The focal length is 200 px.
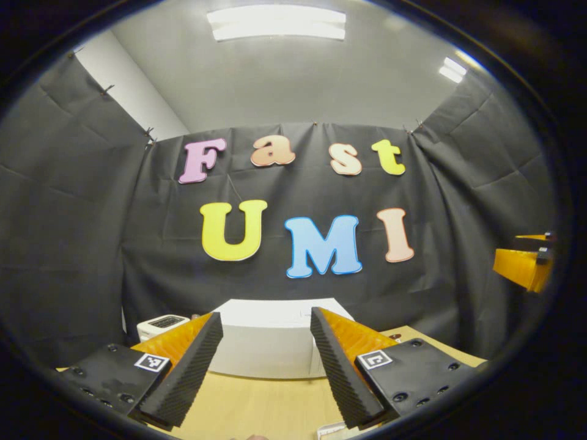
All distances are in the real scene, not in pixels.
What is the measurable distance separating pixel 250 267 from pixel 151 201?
0.737 m

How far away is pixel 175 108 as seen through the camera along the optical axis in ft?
6.734

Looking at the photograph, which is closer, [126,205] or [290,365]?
[290,365]

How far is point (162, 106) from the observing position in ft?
5.843

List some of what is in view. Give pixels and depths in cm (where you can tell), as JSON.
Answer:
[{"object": "white microwave", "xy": [270, 342], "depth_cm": 42.8}, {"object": "table", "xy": [265, 403]}, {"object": "toaster", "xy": [164, 324], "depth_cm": 52.3}]

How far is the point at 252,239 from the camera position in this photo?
0.906 metres

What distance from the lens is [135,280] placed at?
746 millimetres

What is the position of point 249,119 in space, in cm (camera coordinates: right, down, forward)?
(-59.8, -170.3, 249.4)

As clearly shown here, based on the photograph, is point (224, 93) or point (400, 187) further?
point (224, 93)

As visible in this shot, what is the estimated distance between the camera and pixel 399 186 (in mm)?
1062

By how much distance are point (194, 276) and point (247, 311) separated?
0.406m

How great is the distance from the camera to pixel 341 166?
3.534 feet

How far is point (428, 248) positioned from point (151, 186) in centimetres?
168.9

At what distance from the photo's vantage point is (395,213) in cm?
98.8

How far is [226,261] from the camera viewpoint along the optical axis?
2.827 feet

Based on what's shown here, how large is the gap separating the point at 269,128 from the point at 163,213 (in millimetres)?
939

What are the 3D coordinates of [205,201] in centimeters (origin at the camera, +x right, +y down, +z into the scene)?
(-47.0, -11.7, 97.3)
